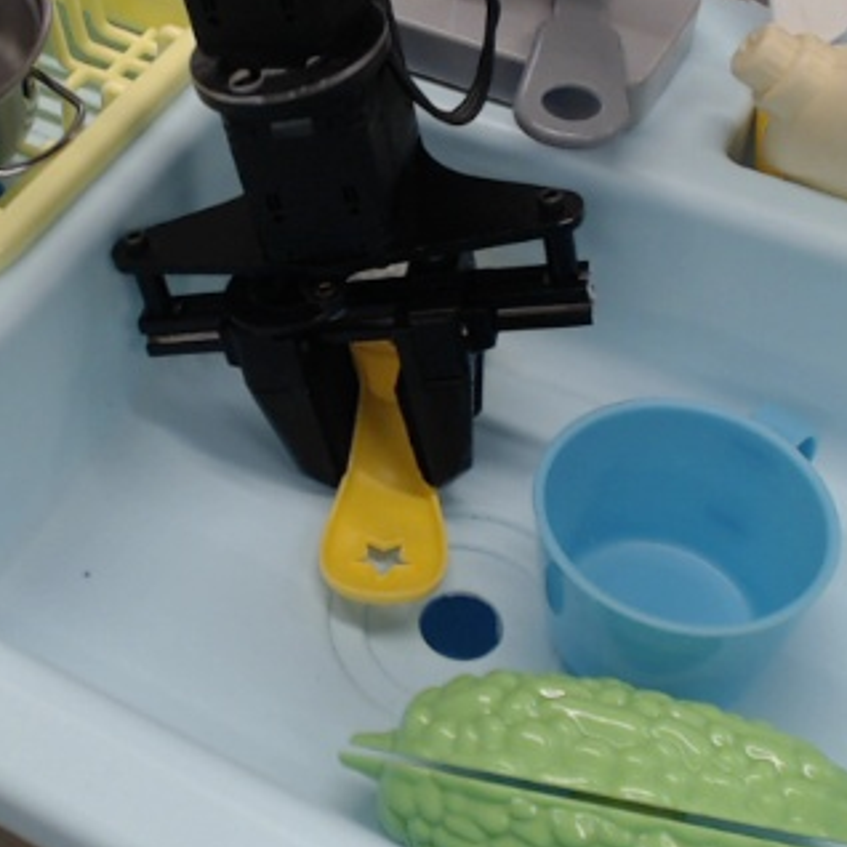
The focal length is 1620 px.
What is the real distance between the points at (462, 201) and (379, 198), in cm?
2.4
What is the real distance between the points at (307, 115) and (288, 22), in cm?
2.1
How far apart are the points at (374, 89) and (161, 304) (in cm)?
7.5
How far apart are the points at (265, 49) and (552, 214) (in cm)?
6.9
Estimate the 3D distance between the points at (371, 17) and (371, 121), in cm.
2.0
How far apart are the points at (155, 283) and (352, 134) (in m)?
0.07
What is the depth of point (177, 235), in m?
0.36
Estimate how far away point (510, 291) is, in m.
0.34
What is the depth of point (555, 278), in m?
0.34
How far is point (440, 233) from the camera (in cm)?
33.4
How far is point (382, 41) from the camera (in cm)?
30.9
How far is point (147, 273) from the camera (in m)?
0.36
